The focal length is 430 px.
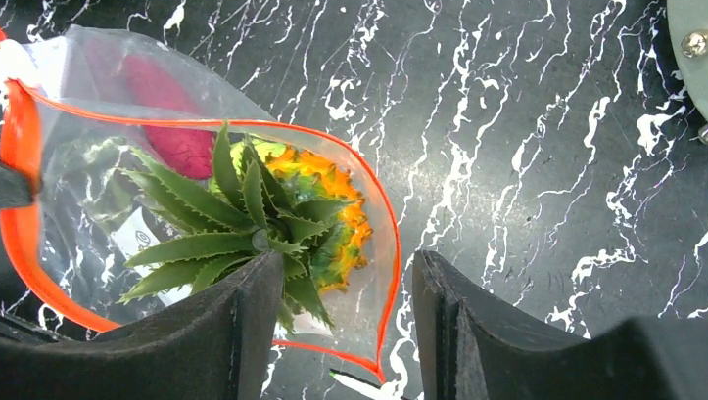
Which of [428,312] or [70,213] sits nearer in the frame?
[428,312]

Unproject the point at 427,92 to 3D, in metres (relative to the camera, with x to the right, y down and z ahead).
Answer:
(0.073, -0.106, 0.417)

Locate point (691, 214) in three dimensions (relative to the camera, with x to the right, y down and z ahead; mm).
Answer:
(329, 14, 397)

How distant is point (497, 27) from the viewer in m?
0.414

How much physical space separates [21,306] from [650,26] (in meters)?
0.691

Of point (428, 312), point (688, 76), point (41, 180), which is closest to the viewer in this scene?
point (428, 312)

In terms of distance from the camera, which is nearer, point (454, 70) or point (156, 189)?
point (156, 189)

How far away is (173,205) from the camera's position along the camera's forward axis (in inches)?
6.47

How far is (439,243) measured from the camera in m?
0.414

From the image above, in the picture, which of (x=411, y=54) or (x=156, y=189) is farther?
(x=411, y=54)

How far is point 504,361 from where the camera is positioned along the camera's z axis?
0.056 metres

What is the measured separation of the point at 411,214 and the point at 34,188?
31.4 cm

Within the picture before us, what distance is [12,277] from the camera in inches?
17.41

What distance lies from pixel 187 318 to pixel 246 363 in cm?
2.0

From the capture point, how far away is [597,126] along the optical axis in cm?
40.5

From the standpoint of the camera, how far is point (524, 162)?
0.409 metres

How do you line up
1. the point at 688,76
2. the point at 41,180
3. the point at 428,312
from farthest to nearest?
the point at 688,76 > the point at 41,180 > the point at 428,312

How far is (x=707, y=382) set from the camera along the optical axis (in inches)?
1.18

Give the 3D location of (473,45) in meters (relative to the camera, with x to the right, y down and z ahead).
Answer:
(0.118, -0.152, 0.415)

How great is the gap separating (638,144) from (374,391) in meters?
0.355

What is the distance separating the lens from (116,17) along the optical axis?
1.444 ft

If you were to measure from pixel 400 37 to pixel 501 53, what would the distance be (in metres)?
0.101

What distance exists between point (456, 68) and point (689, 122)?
233 millimetres
